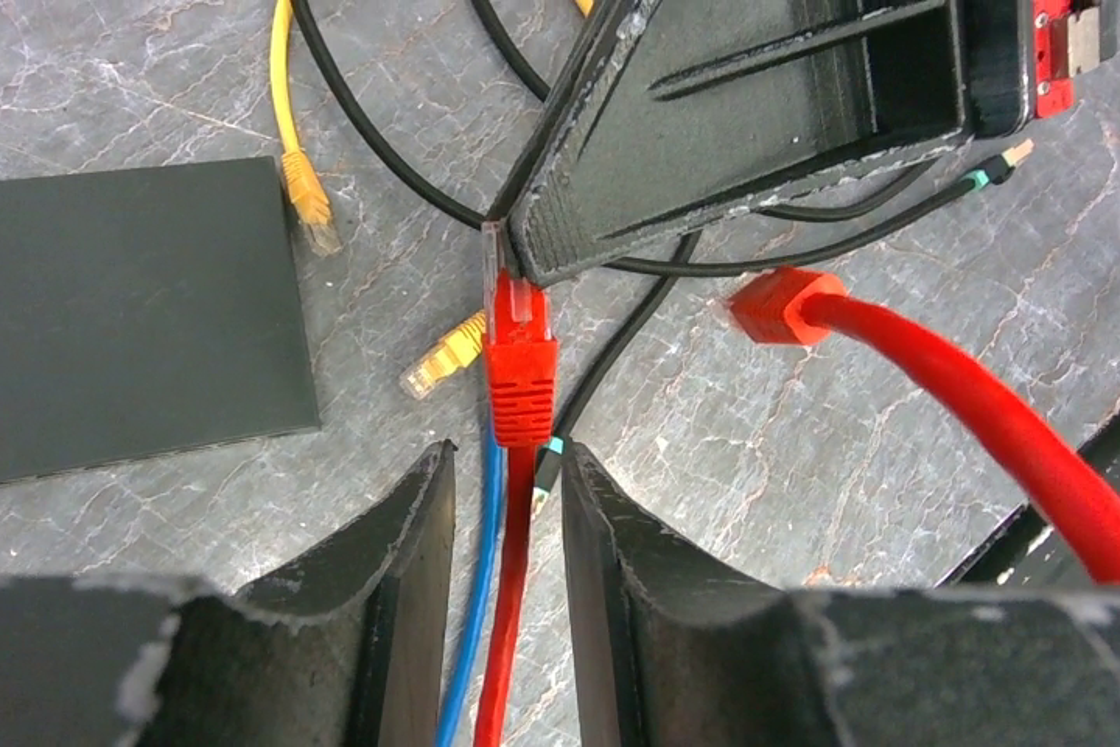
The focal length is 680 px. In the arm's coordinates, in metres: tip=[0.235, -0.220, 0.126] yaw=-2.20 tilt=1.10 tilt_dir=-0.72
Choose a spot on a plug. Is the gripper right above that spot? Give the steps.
Plug: pixel (520, 355)
Where the gripper would land: (508, 459)
Offset right in the image ~ -0.003 m
Offset up in the image ~ 0.016 m
Image right, in the arm's axes = (cos(yaw), sin(yaw)) = (cos(-2.20), sin(-2.20)) = (-0.589, -0.808)
Image up, in the arm's axes = (-sin(yaw), cos(yaw)) = (0.808, -0.589)
Move = offset right * image right + offset up * image up = -0.003 * (-0.589, -0.808) + 0.016 * (0.808, -0.589) = (0.015, -0.007) m
New position = tip + move = (0.235, -0.220) + (0.015, -0.007) = (0.250, -0.227) m
Distance to move = sqrt(0.015**2 + (-0.007)**2) = 0.017 m
Lined up (within 0.02 m)? 0.017 < 0.02, so yes
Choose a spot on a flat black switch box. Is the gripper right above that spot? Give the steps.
Flat black switch box: pixel (66, 312)
Where the gripper would land: (508, 459)
Offset right in the image ~ -0.134 m
Offset up in the image ~ 0.055 m
Image right, in the arm's axes = (cos(yaw), sin(yaw)) = (cos(-2.20), sin(-2.20)) = (-0.589, -0.808)
Image up, in the arm's axes = (-sin(yaw), cos(yaw)) = (0.808, -0.589)
Move = offset right * image right + offset up * image up = -0.134 * (-0.589, -0.808) + 0.055 * (0.808, -0.589) = (0.123, 0.076) m
New position = tip + move = (0.235, -0.220) + (0.123, 0.076) = (0.358, -0.144) m
Distance to move = sqrt(0.123**2 + 0.076**2) = 0.145 m
Lined up (within 0.02 m)? 0.145 >= 0.02, so no
